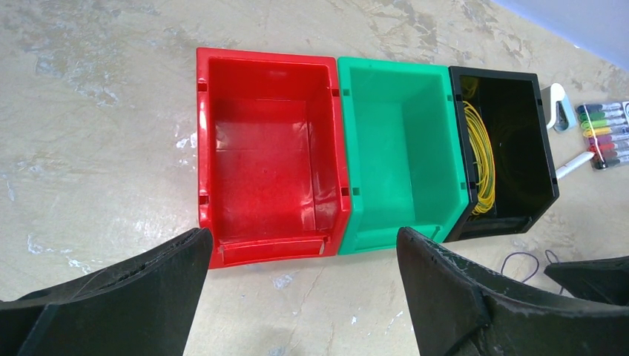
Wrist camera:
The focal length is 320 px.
### Suppose two grippers wait at opposite side edges of the image. Which one, right or left, has the longer reach to the black bin at <505, 99>?
Left

### Sorting the image centre and the black bin at <505, 99> by x descending, which comes first, the object or the centre?
The object

